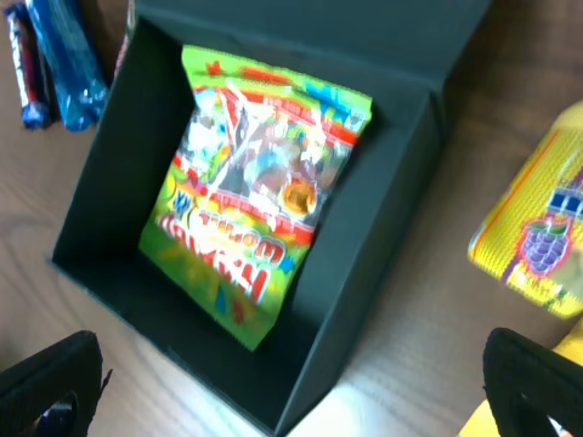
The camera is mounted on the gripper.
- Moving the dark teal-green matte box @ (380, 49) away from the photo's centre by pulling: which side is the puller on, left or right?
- Right
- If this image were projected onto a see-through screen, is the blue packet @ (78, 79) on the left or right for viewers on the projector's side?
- Left
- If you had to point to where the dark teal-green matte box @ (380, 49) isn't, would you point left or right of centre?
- Left
